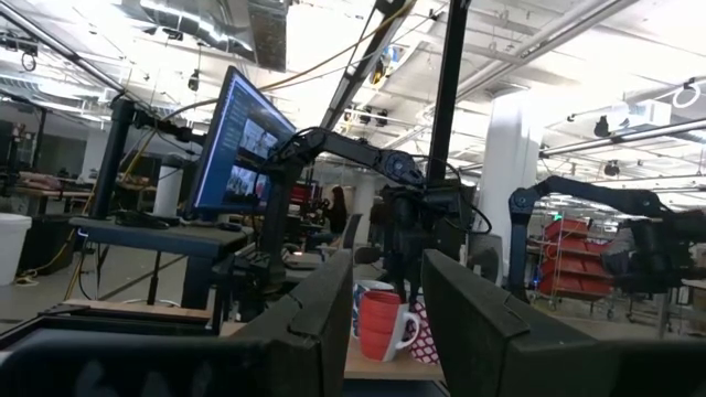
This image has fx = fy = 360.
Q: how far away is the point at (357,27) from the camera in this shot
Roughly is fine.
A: Maybe 3.1 metres.
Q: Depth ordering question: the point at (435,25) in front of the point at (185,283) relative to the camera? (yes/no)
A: no
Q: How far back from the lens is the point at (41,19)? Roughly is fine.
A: Looks like 3.7 metres.
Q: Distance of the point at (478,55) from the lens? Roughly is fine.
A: About 3.3 metres.
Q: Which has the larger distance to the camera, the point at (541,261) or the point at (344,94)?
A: The point at (541,261) is farther.
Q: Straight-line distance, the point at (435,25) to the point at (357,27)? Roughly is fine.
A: It's about 0.7 metres.
